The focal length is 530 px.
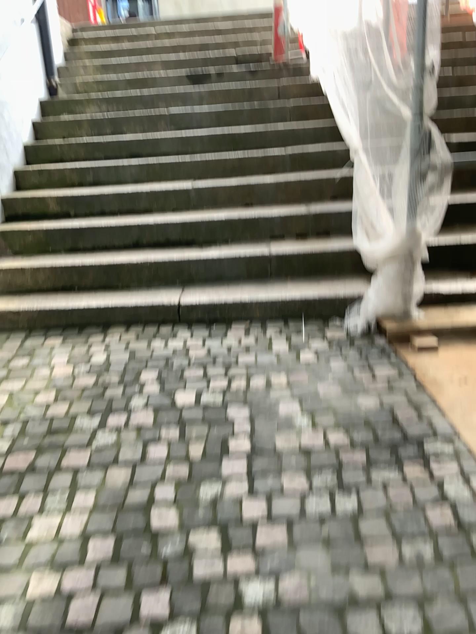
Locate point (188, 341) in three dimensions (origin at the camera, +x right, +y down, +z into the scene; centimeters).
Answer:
(-25, 16, 271)

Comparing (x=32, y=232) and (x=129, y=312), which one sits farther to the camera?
(x=32, y=232)

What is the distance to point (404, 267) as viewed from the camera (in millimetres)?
2625

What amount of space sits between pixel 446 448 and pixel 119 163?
3.19 meters

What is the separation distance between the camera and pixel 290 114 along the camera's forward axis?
14.3ft

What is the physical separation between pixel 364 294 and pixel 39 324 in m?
1.80

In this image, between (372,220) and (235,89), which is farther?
(235,89)

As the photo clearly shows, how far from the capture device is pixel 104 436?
6.82ft

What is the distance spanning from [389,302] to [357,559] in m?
1.44

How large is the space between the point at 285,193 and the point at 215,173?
0.58 m

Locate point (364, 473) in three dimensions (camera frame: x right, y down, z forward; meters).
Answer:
(0.44, 0.56, 1.81)

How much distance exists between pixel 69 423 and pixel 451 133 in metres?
3.49

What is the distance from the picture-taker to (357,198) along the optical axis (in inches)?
133

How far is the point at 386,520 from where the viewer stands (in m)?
1.63

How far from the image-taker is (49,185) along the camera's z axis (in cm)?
387

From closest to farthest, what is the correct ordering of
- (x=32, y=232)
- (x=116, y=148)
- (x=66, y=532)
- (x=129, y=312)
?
(x=66, y=532)
(x=129, y=312)
(x=32, y=232)
(x=116, y=148)

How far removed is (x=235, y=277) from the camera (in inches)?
124

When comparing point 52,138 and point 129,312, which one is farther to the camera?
point 52,138

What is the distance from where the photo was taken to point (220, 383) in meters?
2.35

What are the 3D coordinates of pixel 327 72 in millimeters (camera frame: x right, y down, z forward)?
(694, -1832, 4055)

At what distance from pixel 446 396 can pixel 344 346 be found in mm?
583

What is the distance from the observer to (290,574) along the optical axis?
1.49 metres

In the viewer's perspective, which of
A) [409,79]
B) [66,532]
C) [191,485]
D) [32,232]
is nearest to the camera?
[66,532]
